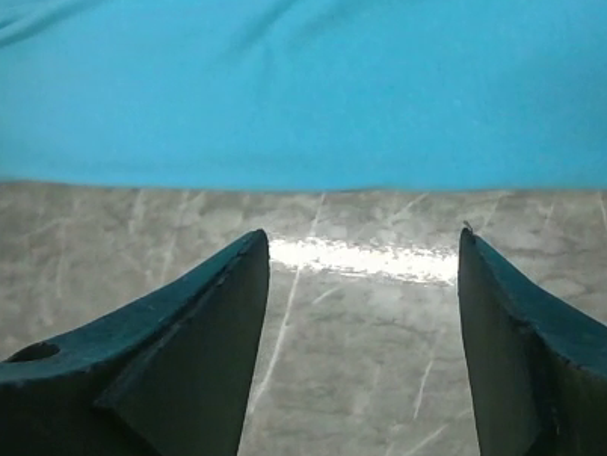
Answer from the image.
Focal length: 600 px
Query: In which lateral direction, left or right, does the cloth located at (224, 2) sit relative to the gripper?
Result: Left.
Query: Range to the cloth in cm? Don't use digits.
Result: Twenty-nine centimetres.
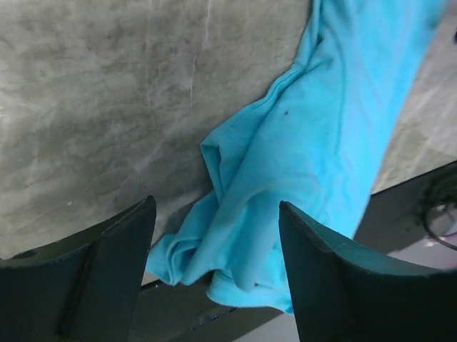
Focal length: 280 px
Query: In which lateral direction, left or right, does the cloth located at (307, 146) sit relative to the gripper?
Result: Right.
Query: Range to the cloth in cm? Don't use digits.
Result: Seventeen centimetres.
